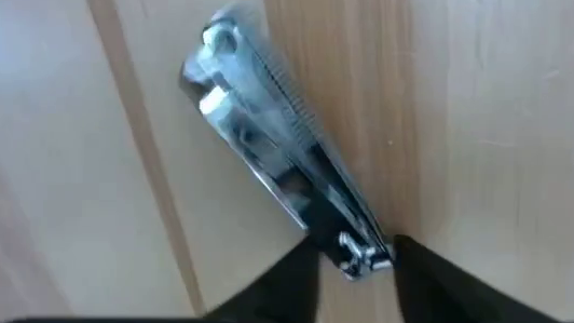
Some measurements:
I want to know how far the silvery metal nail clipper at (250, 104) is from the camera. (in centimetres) ~7.5 centimetres
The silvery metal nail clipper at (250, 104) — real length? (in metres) ~0.068 metres
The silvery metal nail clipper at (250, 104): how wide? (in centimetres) ~1.8 centimetres
